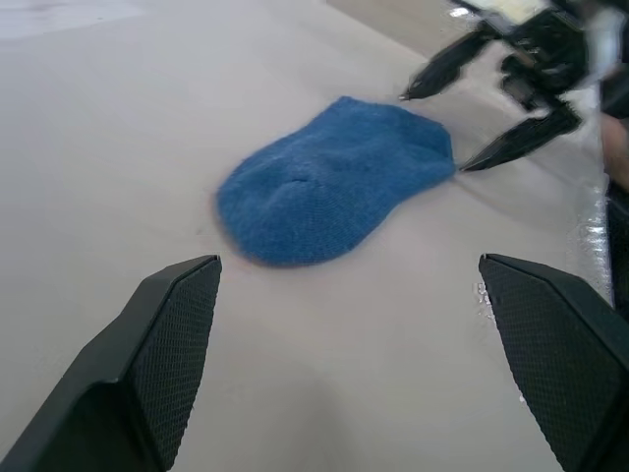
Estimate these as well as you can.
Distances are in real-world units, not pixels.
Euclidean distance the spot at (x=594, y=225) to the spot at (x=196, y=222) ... 10 inches
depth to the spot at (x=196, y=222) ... 6 inches
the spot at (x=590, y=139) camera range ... 14 inches
